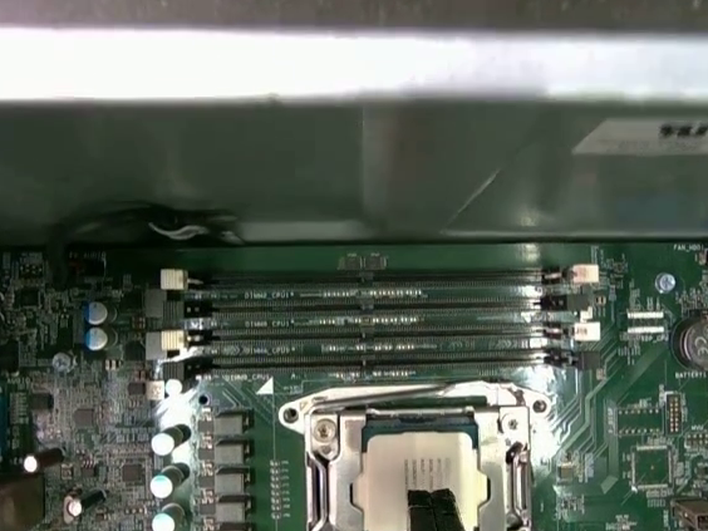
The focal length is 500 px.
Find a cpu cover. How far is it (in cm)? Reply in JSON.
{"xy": [330, 463], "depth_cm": 18.1}
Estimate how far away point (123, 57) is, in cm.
3.8
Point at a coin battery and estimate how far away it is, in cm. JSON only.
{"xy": [706, 343], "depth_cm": 19.0}
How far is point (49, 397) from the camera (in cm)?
17.9
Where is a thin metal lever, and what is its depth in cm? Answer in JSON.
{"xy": [524, 468], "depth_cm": 18.5}
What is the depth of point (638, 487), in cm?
19.4
